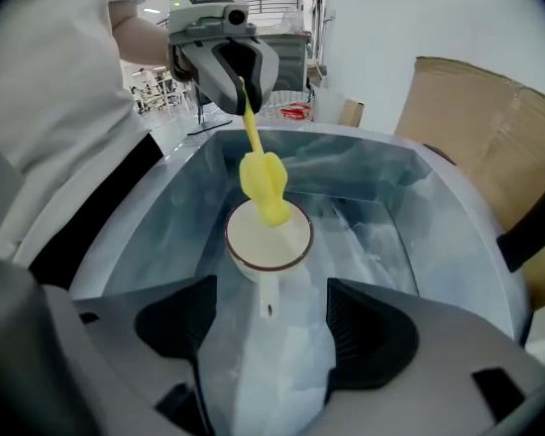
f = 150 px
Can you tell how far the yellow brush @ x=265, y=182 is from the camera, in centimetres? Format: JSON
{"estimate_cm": 10.0}
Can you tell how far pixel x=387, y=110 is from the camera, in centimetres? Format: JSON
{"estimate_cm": 39.4}
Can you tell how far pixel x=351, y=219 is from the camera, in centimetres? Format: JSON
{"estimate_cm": 26.0}
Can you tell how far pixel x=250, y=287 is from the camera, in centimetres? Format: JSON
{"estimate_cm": 18.6}
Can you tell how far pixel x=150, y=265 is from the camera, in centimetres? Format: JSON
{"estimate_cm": 11.0}
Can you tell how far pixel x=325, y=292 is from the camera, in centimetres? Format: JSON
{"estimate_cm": 18.3}
